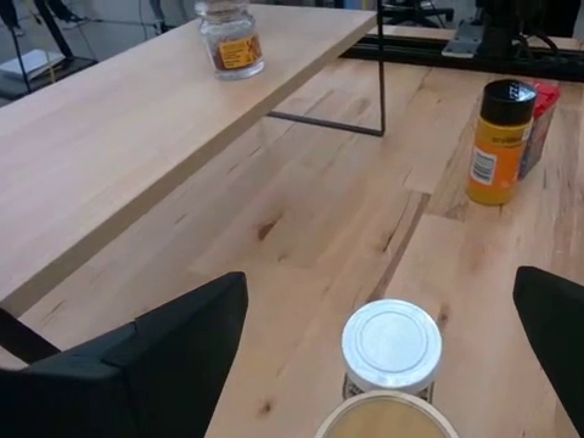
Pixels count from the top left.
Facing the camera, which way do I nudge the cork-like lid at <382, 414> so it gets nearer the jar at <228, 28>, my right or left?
Right
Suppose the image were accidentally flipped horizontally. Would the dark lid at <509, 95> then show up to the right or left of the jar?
Left
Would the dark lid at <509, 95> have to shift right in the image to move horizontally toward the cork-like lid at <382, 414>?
No
